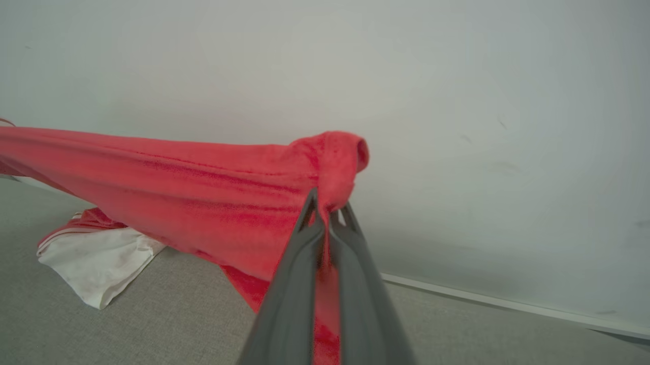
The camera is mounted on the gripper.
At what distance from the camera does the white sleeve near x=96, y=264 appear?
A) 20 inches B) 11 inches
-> B)
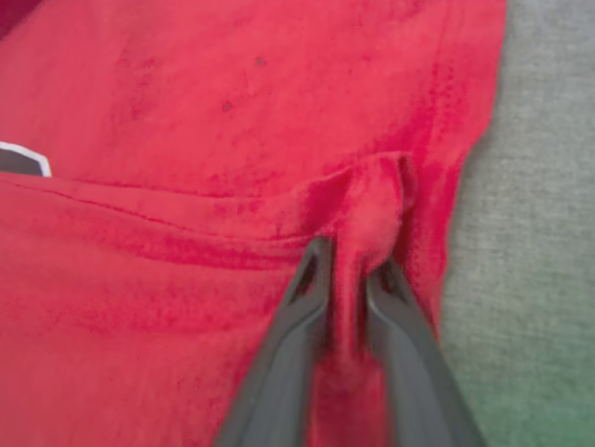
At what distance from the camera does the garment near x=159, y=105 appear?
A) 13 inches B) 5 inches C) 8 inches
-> B)
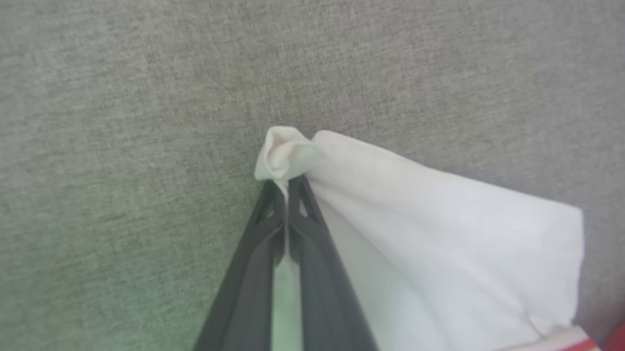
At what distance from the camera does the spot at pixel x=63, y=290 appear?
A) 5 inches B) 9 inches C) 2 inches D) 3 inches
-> D)
